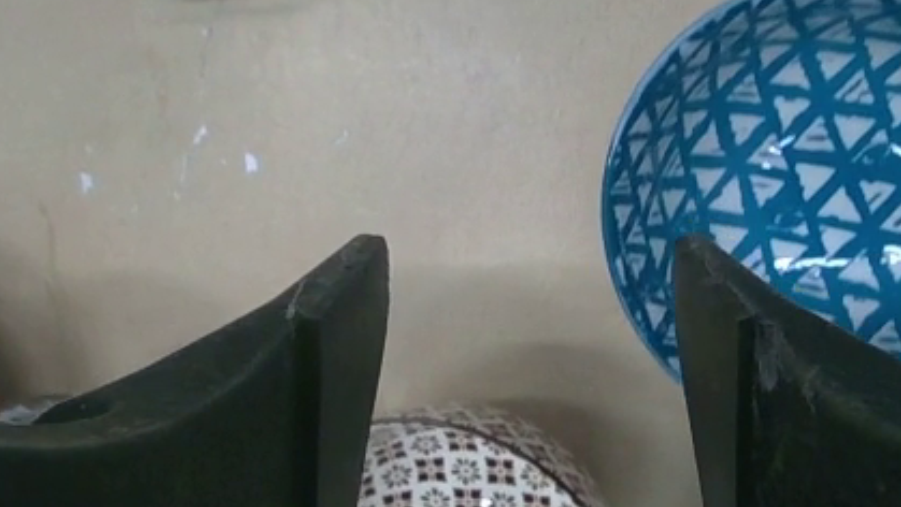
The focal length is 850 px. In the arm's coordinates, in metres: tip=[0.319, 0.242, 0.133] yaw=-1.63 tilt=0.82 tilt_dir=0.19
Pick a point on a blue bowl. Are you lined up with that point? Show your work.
Blue bowl: pixel (871, 127)
Where the gripper would land if lowered straight down: (595, 203)
Offset right in the image: about 0.069 m
Offset up in the image: about 0.016 m
Image right, in the arm's axes = (cos(yaw), sin(yaw)) = (cos(-1.63), sin(-1.63)) = (-0.059, -0.998)
Image up, in the arm's axes = (-sin(yaw), cos(yaw)) = (0.998, -0.059)
Move = offset right * image right + offset up * image up = 0.069 * (-0.059, -0.998) + 0.016 * (0.998, -0.059) = (0.012, -0.070) m
New position = tip + move = (0.319, 0.242) + (0.012, -0.070) = (0.331, 0.172) m
Distance to move = sqrt(0.012^2 + (-0.070)^2) = 0.071 m
Lined up (within 0.02 m)? 0.071 >= 0.02, so no
